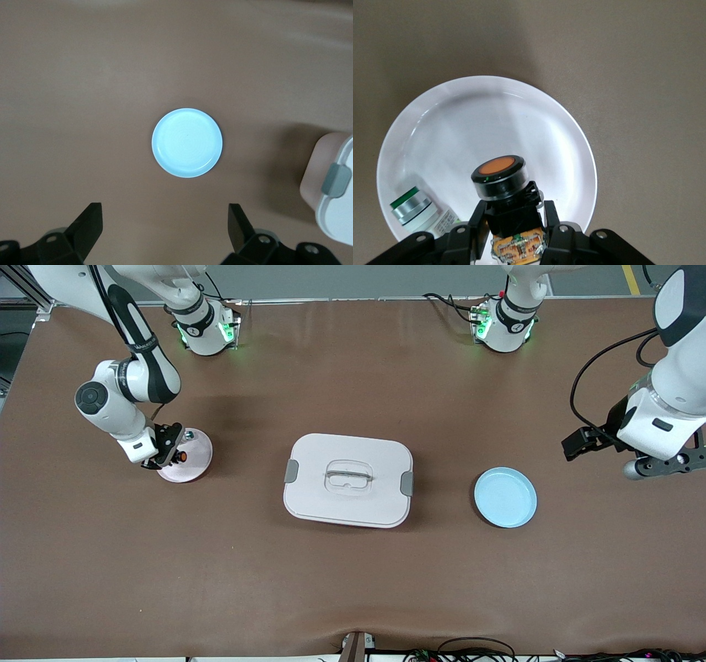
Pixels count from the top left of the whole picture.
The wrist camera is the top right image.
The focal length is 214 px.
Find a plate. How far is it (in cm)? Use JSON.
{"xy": [496, 122], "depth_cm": 18.7}
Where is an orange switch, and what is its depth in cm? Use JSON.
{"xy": [502, 185], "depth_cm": 12.4}
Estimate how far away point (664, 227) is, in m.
0.205
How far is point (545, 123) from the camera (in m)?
0.185
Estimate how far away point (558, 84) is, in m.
0.185
